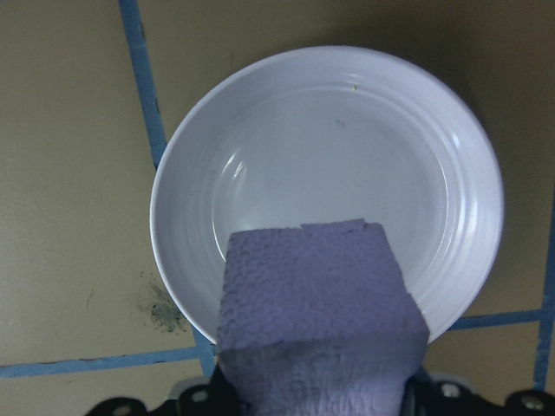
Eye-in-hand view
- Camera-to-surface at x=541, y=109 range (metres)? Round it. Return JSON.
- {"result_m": 0.23}
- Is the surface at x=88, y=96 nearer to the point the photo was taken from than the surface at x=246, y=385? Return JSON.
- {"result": false}
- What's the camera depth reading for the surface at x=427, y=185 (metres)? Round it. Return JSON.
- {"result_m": 0.24}
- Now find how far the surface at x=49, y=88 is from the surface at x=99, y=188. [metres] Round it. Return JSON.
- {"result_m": 0.06}
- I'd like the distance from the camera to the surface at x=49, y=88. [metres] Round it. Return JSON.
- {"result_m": 0.23}
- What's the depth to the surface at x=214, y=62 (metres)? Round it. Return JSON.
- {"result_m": 0.22}
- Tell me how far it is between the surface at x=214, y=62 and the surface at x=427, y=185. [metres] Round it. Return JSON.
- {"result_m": 0.14}
